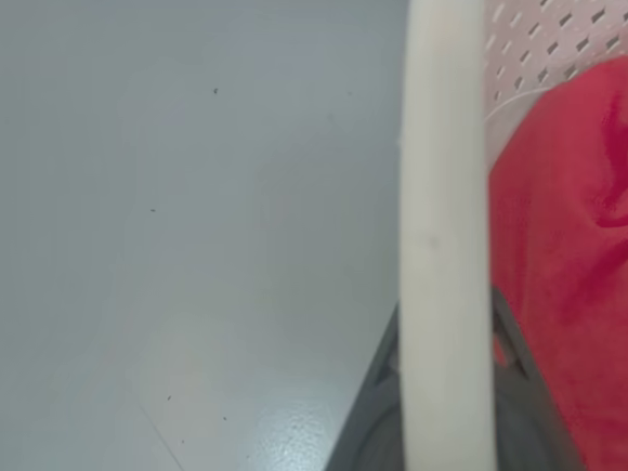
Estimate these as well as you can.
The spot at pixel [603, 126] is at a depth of 5.5 inches.
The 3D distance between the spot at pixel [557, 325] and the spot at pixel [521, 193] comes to 1.6 inches.
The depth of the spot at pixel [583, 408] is 5.5 inches.
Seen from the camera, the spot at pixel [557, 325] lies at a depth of 5.6 inches.
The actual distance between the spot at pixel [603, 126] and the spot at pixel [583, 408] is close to 3.3 inches.
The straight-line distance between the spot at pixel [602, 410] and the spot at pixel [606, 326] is 1.0 inches.
